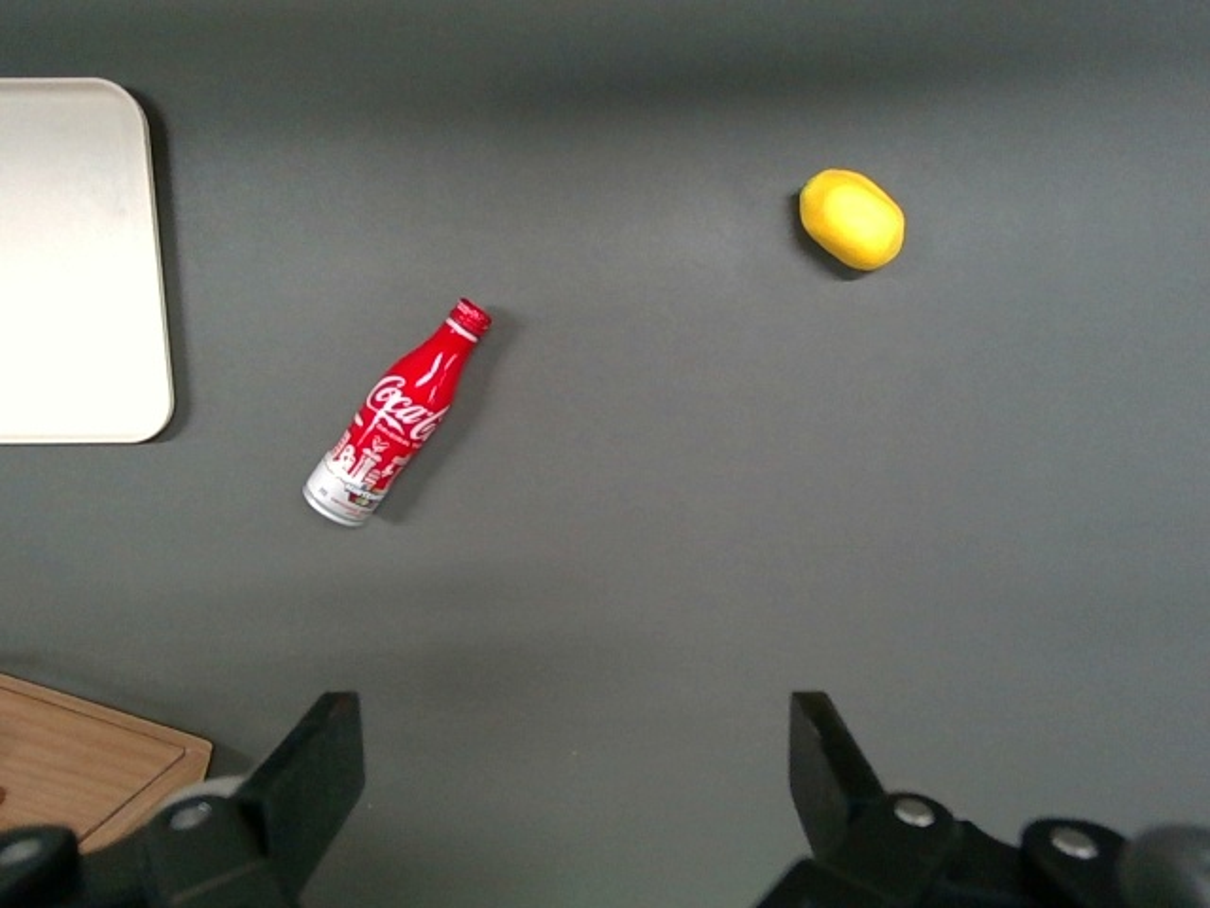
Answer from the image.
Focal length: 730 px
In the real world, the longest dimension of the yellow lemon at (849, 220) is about 0.086m.
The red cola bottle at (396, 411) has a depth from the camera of 0.527m.
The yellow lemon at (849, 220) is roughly 0.058m across.
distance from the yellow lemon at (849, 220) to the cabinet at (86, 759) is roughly 0.707m
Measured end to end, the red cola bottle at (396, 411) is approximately 0.202m.
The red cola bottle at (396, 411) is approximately 0.054m in width.
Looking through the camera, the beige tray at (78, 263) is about 0.558m away.
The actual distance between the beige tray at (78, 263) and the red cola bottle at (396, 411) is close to 0.284m.
